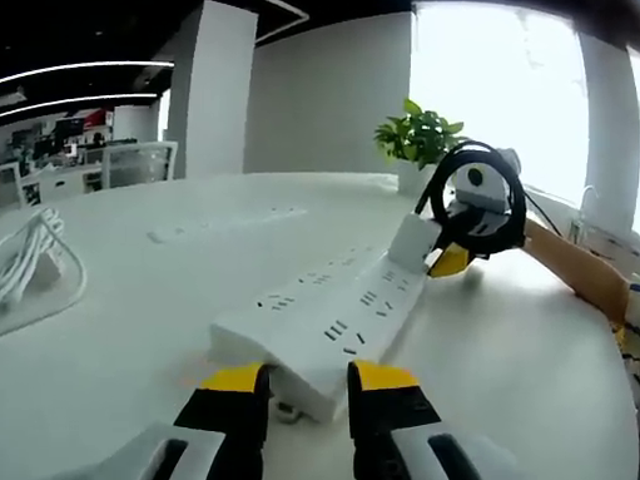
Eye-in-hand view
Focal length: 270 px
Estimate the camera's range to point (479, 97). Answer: Estimated at 170.8 centimeters.
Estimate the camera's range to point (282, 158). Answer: Estimated at 318.4 centimeters.
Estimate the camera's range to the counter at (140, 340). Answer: Estimated at 14.4 centimeters.
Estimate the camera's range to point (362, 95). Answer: Estimated at 237.9 centimeters.
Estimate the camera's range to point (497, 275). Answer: Estimated at 32.3 centimeters.
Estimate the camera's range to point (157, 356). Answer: Estimated at 13.6 centimeters.
